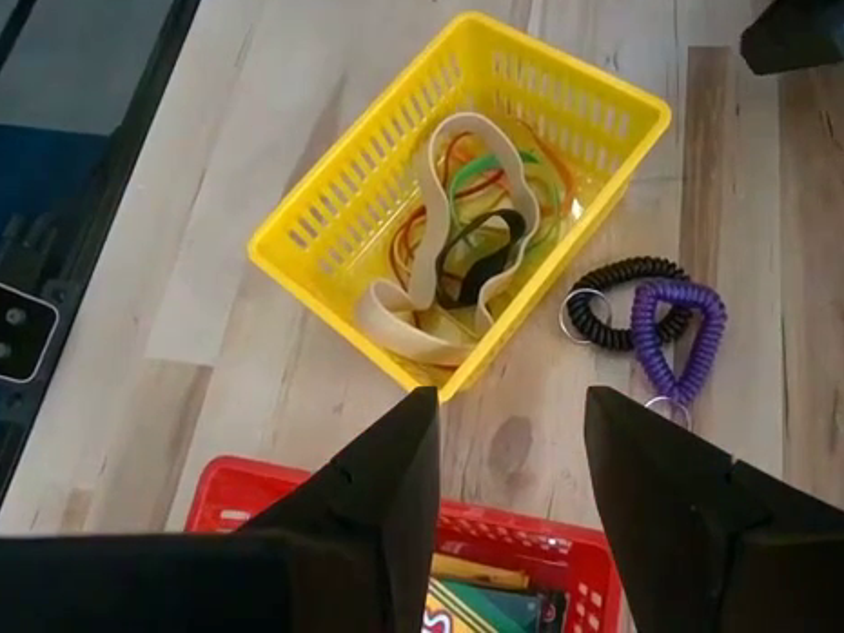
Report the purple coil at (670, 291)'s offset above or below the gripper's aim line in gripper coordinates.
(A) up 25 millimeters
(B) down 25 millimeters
(B) down 25 millimeters
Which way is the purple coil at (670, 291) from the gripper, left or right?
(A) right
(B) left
(A) right
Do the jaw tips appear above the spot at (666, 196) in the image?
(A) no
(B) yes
(A) no
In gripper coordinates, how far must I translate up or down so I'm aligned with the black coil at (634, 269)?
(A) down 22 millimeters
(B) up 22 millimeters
(A) down 22 millimeters
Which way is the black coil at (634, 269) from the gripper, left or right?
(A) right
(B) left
(A) right
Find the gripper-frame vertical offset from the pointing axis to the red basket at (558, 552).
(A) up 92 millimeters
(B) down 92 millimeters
(B) down 92 millimeters
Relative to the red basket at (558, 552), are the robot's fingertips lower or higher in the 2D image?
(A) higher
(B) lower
(A) higher
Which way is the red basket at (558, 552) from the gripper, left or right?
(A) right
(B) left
(A) right
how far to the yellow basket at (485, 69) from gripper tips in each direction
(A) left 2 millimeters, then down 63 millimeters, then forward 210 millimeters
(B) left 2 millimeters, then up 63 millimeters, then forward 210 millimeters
(B) left 2 millimeters, then up 63 millimeters, then forward 210 millimeters
